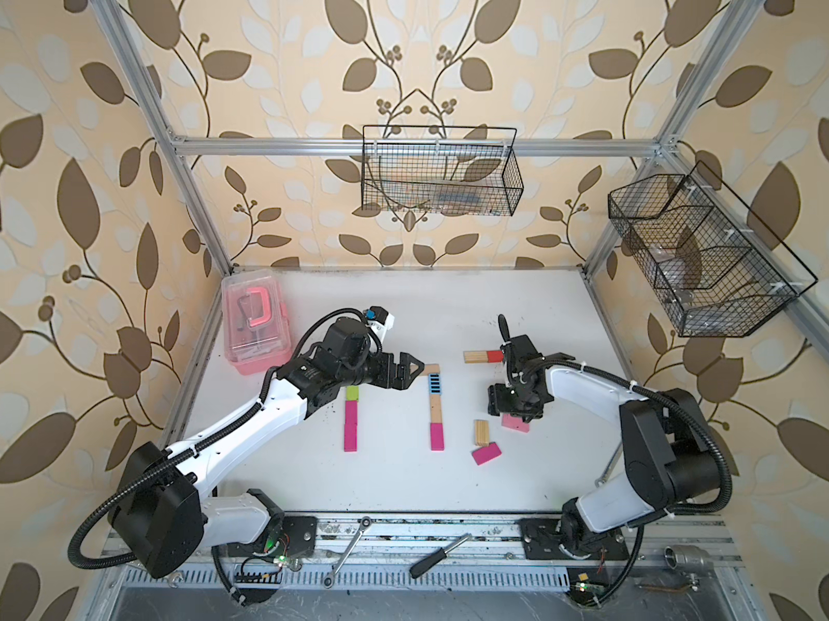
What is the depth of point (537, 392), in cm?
69.4
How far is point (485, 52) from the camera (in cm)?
79.0
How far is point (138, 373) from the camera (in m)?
0.86
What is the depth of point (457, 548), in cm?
73.8
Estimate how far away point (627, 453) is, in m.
0.49
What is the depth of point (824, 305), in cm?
59.9
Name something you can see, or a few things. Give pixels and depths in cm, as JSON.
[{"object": "natural wood block upright", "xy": [435, 400], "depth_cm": 93.5}, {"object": "blue striped block", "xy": [436, 383], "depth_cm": 95.6}, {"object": "pink plastic storage box", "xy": [257, 333], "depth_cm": 96.9}, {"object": "small natural wood block", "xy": [481, 426], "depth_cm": 88.6}, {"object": "black handled screwdriver", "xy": [429, 561], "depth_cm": 72.2}, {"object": "metal pipe fitting", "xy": [683, 558], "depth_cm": 69.4}]
